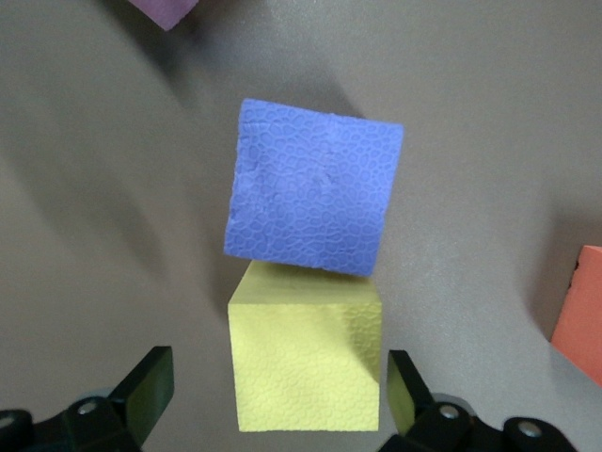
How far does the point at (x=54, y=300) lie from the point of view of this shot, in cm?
Close to 21.0 centimetres.
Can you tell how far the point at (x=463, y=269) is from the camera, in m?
0.203 metres, roughly.
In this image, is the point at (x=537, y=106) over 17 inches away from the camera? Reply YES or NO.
NO
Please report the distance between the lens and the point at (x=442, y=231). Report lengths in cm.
19.8 centimetres from the camera.
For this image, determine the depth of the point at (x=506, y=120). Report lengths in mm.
About 184 millimetres.
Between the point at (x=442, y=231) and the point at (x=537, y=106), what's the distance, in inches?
Around 3.0 inches, point to point.
